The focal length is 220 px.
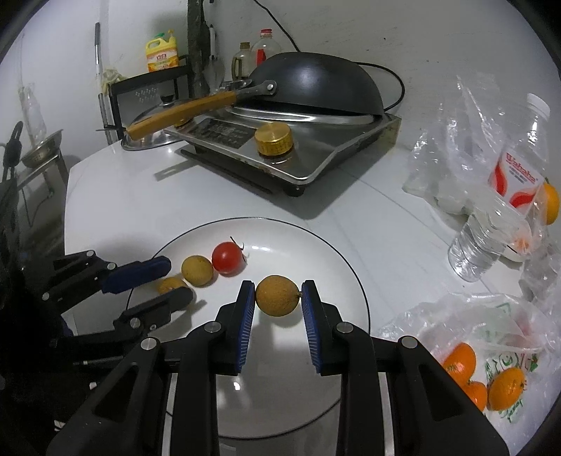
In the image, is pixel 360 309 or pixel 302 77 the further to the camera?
pixel 302 77

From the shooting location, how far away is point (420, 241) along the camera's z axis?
0.23 metres

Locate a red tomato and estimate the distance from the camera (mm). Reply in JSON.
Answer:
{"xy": [228, 259], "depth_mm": 169}

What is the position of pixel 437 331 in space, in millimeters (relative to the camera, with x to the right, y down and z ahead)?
(127, 81, 122)

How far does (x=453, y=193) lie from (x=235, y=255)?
0.31 meters

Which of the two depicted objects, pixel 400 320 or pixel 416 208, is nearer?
pixel 400 320

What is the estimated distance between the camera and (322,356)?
0.221ft

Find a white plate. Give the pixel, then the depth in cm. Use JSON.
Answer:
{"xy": [280, 239], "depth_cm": 19.2}

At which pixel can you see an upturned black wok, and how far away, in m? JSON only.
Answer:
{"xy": [315, 84], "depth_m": 0.288}

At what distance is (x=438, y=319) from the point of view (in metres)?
0.13

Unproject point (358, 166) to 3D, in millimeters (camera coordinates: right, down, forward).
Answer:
(146, -114, 358)

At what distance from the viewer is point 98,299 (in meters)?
0.15

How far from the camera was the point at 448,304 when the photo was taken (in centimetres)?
14.7

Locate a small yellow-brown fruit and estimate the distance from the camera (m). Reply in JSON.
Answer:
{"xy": [196, 270], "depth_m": 0.159}

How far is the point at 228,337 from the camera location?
0.07 meters

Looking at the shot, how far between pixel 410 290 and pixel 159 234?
0.28m

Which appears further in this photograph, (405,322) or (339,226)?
(339,226)

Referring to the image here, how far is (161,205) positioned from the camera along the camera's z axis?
10.38 inches

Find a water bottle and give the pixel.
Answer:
(497, 210)

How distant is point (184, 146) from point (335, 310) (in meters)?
0.45

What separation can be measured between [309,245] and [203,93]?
0.96 m

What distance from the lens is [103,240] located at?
21.3 centimetres
